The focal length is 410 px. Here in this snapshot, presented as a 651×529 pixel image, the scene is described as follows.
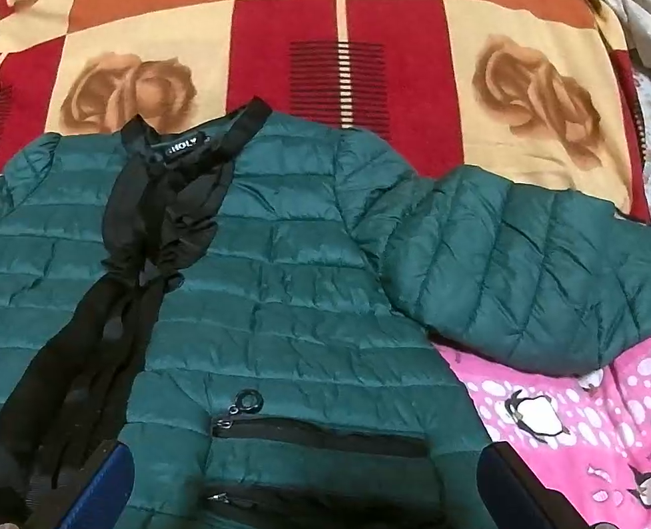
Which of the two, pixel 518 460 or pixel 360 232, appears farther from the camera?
pixel 360 232

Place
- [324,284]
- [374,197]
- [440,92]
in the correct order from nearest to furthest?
[324,284] < [374,197] < [440,92]

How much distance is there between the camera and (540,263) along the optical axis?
12.01 inches

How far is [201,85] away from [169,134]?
7.6 cm

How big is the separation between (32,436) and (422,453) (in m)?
0.203

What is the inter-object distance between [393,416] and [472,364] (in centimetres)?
12.1

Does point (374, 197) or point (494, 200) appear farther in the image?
point (374, 197)

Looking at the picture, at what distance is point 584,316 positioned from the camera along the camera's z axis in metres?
0.286

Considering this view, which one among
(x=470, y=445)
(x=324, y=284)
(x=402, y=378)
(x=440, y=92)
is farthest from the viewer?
(x=440, y=92)

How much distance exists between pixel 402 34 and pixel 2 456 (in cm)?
55.8

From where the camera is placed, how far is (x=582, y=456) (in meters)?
0.225

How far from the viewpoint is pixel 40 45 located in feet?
1.505

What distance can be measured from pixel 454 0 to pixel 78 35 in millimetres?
523

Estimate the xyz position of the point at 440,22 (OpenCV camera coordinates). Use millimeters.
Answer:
(151, -319, 453)

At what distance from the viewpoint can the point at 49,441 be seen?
0.155 meters

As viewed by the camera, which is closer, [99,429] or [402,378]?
[99,429]

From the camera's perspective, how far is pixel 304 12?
458mm

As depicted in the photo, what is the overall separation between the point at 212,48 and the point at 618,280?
20.47 inches

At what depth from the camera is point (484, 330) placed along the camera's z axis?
300mm

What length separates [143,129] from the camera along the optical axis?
0.424m

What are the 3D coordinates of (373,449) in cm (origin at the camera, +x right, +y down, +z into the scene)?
(2.5, 9.2, 19.1)

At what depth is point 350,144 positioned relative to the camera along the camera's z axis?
16.40 inches

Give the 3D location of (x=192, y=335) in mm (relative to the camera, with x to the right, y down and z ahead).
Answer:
(-83, 44, 247)
